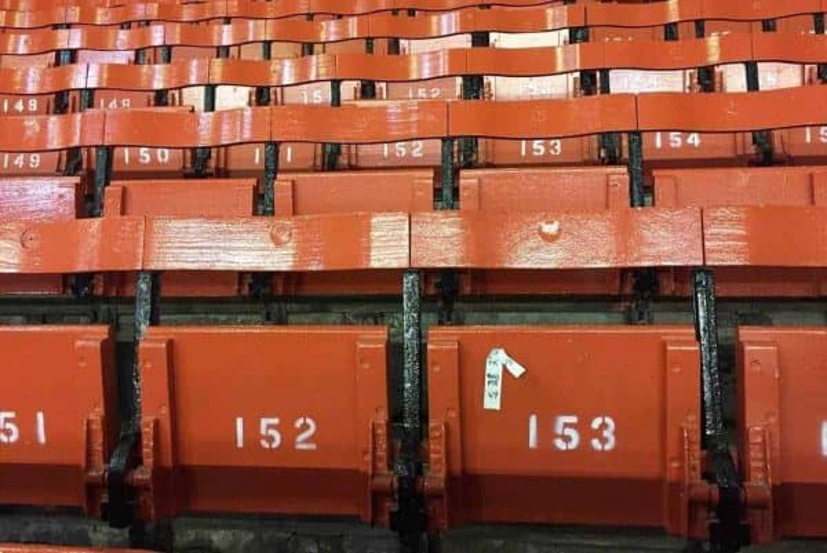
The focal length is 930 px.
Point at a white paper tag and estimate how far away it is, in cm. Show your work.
Position in the image: (498, 377)
Edges: (488, 408), (505, 350)
Apparent size = sqrt((505 - 488)**2 + (408 - 350)**2) = 60 px
Physical size ~ 9.0 cm
Depth = focal length * physical size / apparent size = 930 * 9.0 / 60 = 139.5 cm
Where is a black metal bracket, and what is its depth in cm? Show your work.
Position in the image: (130, 410)
Edges: (116, 526), (149, 272)
Apparent size = sqrt((149 - 116)**2 + (526 - 272)**2) = 256 px
Physical size ~ 40.0 cm
Depth = focal length * physical size / apparent size = 930 * 40.0 / 256 = 145.3 cm
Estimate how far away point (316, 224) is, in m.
1.523
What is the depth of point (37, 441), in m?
1.475
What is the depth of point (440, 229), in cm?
148.4
